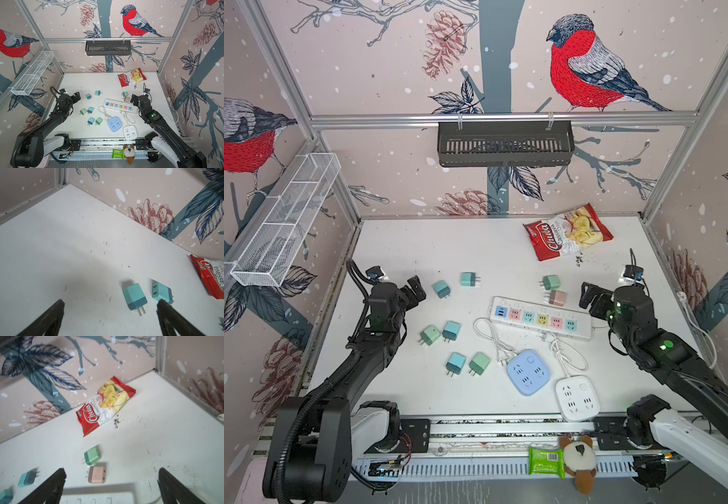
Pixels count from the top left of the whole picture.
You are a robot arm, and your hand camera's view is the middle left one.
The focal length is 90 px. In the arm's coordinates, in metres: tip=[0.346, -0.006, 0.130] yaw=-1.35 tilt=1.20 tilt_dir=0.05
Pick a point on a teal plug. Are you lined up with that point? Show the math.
Teal plug: at (135, 297)
Spot straight below the gripper: (84, 318)
Error right in the picture ≈ 0.102 m
Error up in the picture ≈ 0.038 m
Picture right, in the arm's axes = (cos(yaw), sin(yaw)) = (cos(-1.35), sin(-1.35)) = (0.219, -0.976)
Picture up, in the arm's axes = (-sin(yaw), cos(yaw)) = (0.976, 0.219)
Move = error right × picture right + error up × picture up = 0.102 × (0.219, -0.976) + 0.038 × (0.976, 0.219) = (0.059, -0.091) m
Target = tip + move = (0.346, -0.006) + (0.059, -0.091) = (0.405, -0.097) m
Length of the move = √(0.059² + (-0.091)²) = 0.108 m
Lined up (within 0.02 m)? 0.108 ≥ 0.02, so no
